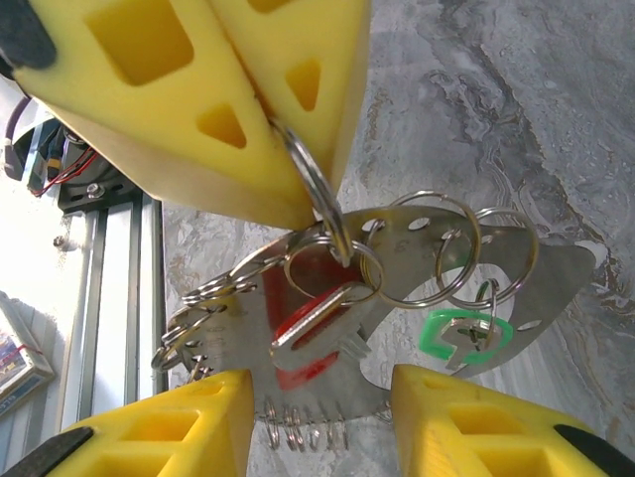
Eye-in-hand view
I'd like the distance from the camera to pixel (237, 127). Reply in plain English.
Pixel (237, 127) has a depth from the camera of 2.0 inches.
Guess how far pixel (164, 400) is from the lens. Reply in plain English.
The depth of pixel (164, 400) is 2.9 inches.
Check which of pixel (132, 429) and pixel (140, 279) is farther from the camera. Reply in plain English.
Comparing how far pixel (132, 429) and pixel (140, 279) are from the camera, the farther is pixel (140, 279).
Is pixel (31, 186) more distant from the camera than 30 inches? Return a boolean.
false
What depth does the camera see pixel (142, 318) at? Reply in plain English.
From where the picture was taken, pixel (142, 318) is about 10.6 inches away.
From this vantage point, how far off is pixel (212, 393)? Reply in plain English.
Pixel (212, 393) has a depth from the camera of 3.1 inches.
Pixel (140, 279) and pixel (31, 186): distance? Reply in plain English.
The segment joining pixel (140, 279) and pixel (31, 186) has a length of 5.5 inches.
